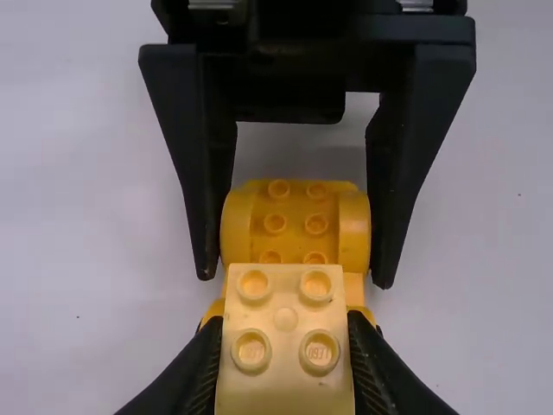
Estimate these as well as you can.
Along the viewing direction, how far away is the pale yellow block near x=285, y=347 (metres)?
0.082 m
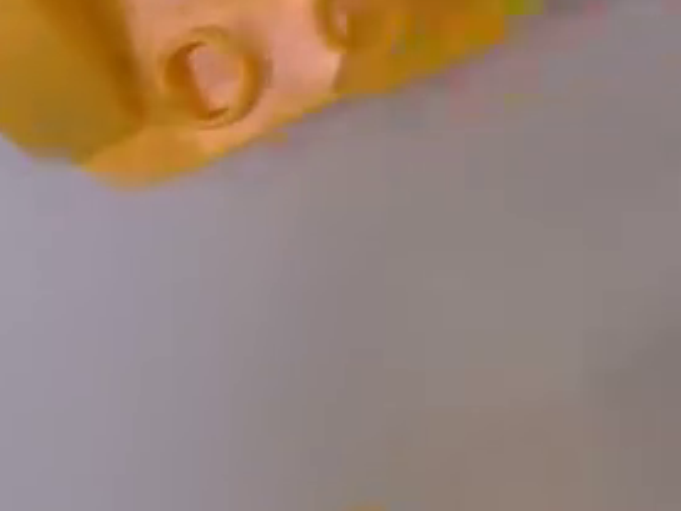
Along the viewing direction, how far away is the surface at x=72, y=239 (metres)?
0.126 m
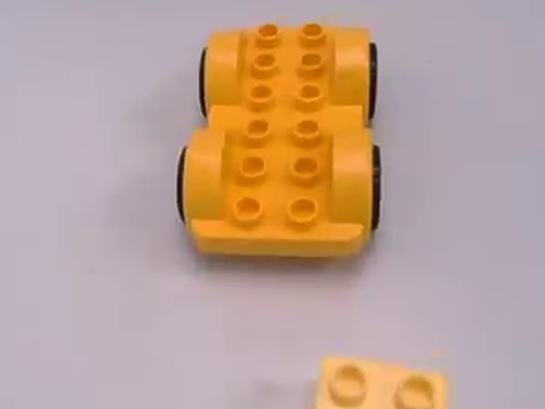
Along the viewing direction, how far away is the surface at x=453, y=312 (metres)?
0.188 m
